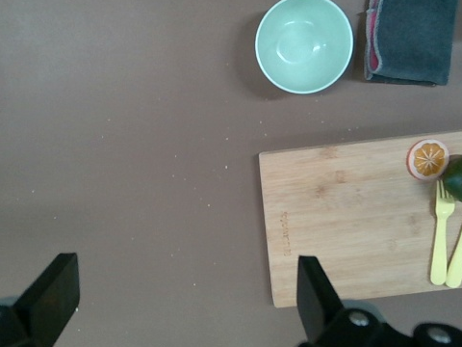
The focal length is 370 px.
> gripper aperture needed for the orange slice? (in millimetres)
57
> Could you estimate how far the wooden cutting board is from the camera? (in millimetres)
524
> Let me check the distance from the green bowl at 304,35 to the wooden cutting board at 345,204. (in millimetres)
242
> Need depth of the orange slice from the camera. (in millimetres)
507
